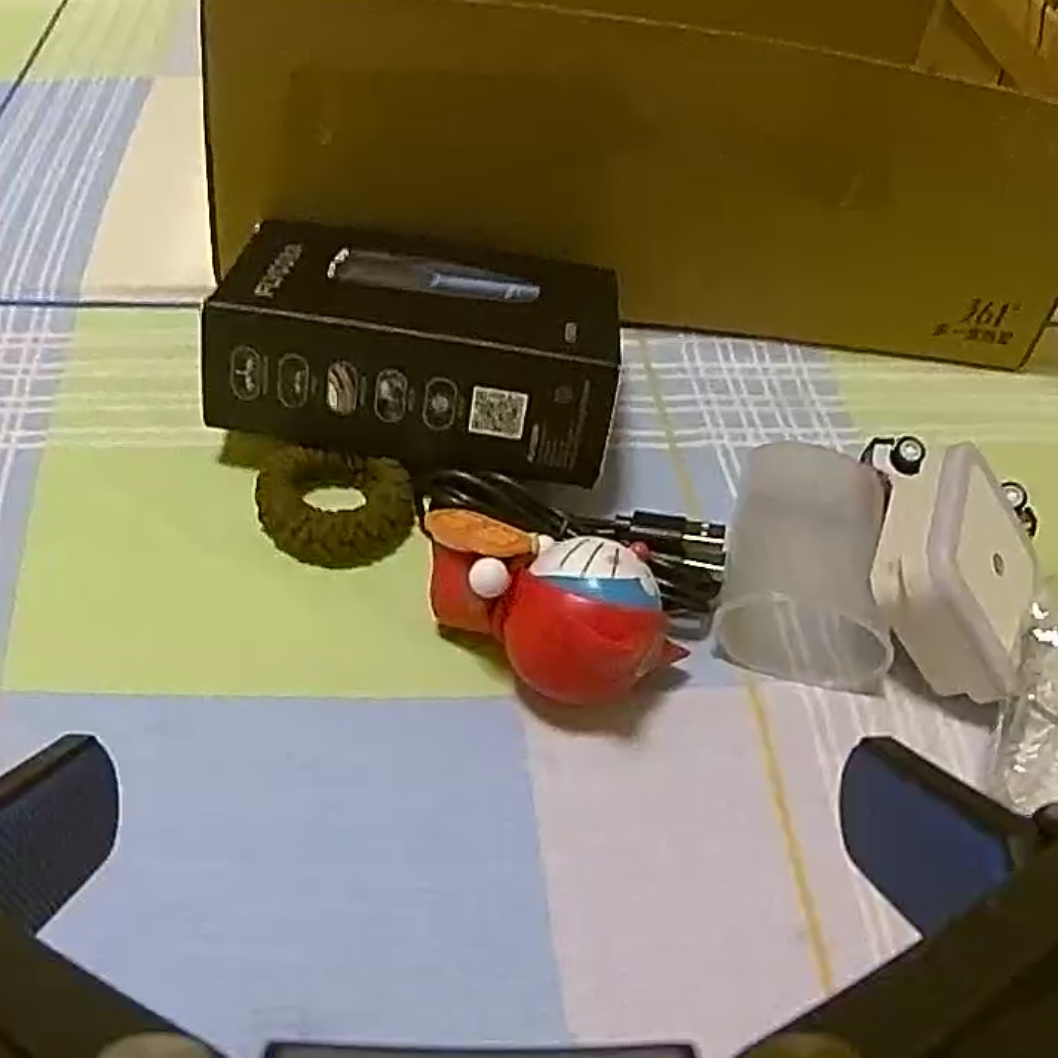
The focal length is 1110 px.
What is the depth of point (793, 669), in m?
0.32
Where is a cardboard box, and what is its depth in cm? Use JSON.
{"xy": [788, 103], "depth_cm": 34.2}
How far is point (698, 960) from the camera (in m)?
0.26
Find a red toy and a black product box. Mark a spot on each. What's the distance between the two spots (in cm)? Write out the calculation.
Red toy: pixel (573, 612), depth ≈ 28.4 cm
Black product box: pixel (417, 350), depth ≈ 32.7 cm
Offset in the image plane ≈ 8.4 cm
Depth offset = 32.7 − 28.4 = 4.3 cm
Straight-line distance = √(offset in the image plane² + depth offset²) = √(8.4² + 4.3²) = 9.4 cm
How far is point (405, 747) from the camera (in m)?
0.30
